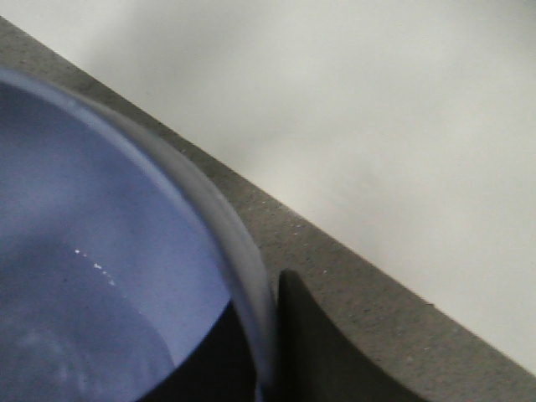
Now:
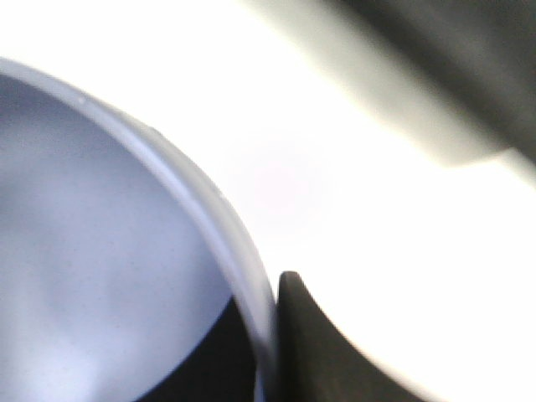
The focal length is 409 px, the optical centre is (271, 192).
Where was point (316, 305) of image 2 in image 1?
on the gripper
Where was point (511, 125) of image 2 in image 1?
out of view
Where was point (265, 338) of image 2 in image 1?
moved
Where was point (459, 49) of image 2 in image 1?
out of view
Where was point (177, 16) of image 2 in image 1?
out of view
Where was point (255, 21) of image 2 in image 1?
out of view
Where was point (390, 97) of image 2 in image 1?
out of view
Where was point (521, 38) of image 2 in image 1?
out of view
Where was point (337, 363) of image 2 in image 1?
on the gripper
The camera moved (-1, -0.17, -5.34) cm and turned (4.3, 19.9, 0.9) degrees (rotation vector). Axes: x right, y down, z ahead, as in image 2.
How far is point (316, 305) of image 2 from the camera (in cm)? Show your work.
Match in image 1: it moves with the camera, so can't triangulate
Depth by eye ≈ 9.3 cm
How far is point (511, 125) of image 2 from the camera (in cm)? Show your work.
Match in image 1: out of view, so can't triangulate
Depth by eye ≈ 22.3 cm
